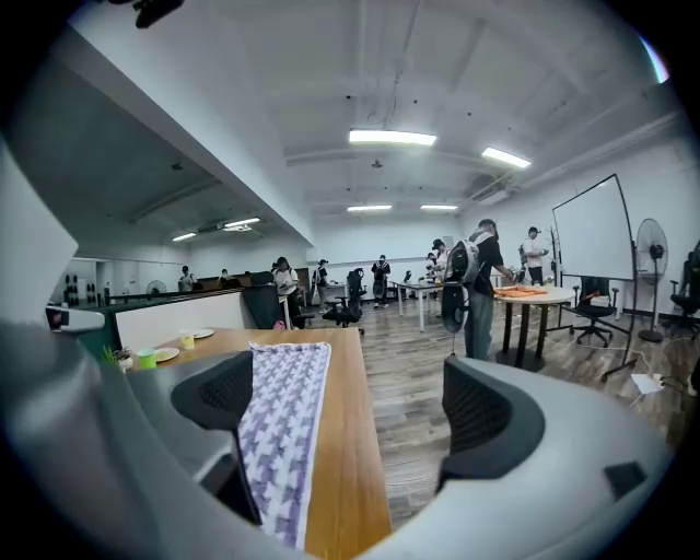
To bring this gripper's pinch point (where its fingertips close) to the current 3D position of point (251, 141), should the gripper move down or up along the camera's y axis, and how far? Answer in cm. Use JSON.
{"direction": "up", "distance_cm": 179.7}

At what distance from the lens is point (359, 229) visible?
18.779 ft

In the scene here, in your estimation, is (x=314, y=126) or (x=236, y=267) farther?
(x=236, y=267)

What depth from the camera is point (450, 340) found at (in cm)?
215.0

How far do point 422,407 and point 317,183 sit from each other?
5053mm

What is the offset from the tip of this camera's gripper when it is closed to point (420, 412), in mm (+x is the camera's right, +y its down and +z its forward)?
(551, 960, 869)

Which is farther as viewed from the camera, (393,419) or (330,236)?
(330,236)

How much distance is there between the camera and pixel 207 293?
101.1cm

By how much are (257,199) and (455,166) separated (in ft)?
14.990

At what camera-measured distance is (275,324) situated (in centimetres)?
162.8

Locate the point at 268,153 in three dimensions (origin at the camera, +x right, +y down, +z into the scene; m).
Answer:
(-1.267, -1.985, 2.090)

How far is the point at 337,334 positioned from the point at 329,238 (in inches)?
209.72

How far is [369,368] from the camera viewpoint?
1.743m

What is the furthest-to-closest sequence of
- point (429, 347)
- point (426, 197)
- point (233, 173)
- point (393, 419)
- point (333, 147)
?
point (426, 197) > point (333, 147) > point (429, 347) > point (233, 173) > point (393, 419)

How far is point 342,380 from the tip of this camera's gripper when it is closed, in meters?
0.393

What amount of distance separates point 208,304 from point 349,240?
203.38 inches

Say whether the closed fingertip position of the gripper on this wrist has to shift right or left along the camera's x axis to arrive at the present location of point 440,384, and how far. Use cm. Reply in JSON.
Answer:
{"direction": "right", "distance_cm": 85.6}

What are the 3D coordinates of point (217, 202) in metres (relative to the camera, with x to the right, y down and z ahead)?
(-4.028, -2.325, 3.996)

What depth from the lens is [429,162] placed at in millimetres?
3373

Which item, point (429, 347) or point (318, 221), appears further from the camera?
point (318, 221)

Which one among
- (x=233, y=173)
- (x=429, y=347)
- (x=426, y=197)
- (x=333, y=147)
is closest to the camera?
(x=233, y=173)

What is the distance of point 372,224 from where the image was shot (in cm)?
569.6

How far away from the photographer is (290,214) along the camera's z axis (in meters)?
3.241

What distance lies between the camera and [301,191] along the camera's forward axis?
168.82 inches

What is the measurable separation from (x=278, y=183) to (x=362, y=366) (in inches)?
123.95

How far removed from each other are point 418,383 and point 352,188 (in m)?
4.992

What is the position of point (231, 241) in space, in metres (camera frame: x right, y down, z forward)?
(-4.697, -1.502, 5.714)
